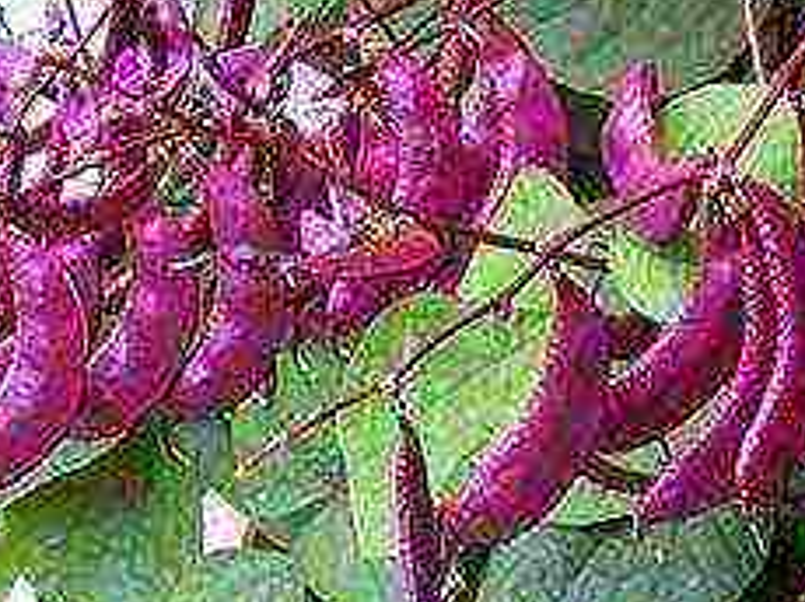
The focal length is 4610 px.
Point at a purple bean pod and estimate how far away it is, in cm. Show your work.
Position in the image: (789, 358)
Edges: (771, 502), (785, 204)
Size in pixels = sqrt((785 - 771)^2 + (502 - 204)^2) = 298 px
Physical size: about 7.2 cm
Distance from the camera = focal length * physical size / size in pixels = 4610 * 7.2 / 298 = 111.4 cm
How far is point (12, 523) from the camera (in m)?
1.549
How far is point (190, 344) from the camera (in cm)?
122.0
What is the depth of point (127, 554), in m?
1.533
